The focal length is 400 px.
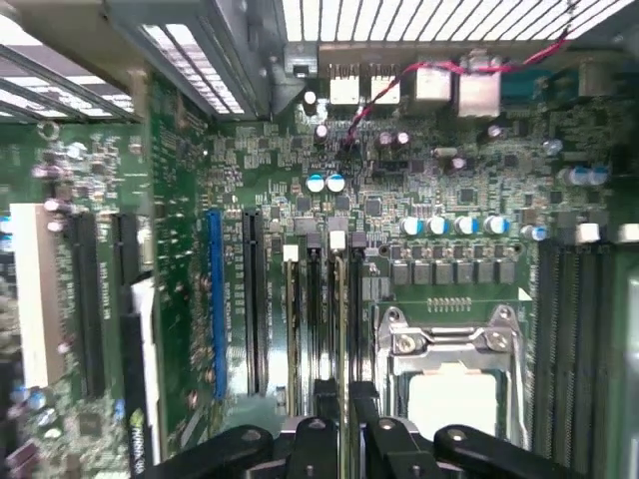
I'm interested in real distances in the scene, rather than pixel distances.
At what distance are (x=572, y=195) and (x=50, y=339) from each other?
0.858ft

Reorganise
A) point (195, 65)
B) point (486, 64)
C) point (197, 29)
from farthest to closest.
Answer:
1. point (486, 64)
2. point (195, 65)
3. point (197, 29)

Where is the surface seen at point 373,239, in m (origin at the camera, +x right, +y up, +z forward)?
(0.027, 0.003, 0.193)

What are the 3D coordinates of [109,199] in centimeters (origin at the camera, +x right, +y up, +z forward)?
(-10.1, 2.2, 19.0)

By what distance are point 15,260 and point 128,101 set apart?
0.10 meters

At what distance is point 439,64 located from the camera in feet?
0.53

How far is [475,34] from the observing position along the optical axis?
0.476 ft

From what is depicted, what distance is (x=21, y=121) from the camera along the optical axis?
182 mm

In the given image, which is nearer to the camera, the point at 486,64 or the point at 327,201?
the point at 486,64

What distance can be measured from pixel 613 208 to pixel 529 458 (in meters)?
0.17

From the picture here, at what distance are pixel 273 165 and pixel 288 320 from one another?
0.07 metres

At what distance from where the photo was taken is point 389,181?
19.1cm

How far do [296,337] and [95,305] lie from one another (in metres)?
0.10

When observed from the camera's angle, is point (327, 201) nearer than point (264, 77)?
No

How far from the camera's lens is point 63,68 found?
122 mm

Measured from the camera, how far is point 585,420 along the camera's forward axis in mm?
201

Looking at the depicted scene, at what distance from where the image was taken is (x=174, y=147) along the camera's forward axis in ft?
0.45

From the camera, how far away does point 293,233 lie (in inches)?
7.57

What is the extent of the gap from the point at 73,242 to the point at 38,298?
1.16 inches

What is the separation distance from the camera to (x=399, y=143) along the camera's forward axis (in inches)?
7.02

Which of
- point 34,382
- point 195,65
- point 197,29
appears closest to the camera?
point 197,29

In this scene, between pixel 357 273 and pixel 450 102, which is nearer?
pixel 450 102

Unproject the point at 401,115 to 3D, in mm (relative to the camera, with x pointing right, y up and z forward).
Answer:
(39, 61, 185)
